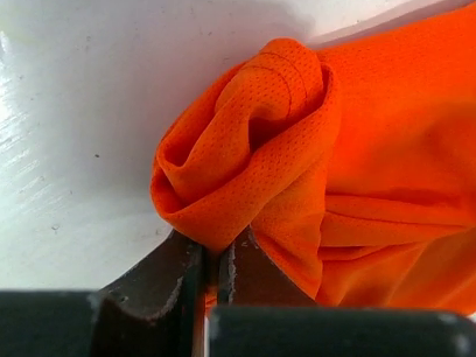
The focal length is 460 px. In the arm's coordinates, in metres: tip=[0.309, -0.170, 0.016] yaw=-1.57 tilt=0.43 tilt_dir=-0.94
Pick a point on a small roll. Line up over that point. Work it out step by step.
Small roll: at (246, 152)
Where the gripper would land: (211, 195)
Error right in the image ~ 0.003 m
Error up in the image ~ 0.035 m
Image right, in the arm's axes = (cos(yaw), sin(yaw)) = (cos(-1.57), sin(-1.57)) = (0.001, -1.000)
Image up, in the arm's axes = (-sin(yaw), cos(yaw)) = (1.000, 0.001)
Move = error right * image right + error up * image up = 0.003 * (0.001, -1.000) + 0.035 * (1.000, 0.001) = (0.035, -0.003) m
New position = tip + move = (0.309, -0.170) + (0.035, -0.003) = (0.344, -0.173) m
Length of the move = sqrt(0.035**2 + (-0.003)**2) = 0.035 m
Lined up already (within 0.02 m)? 0.035 >= 0.02, so no
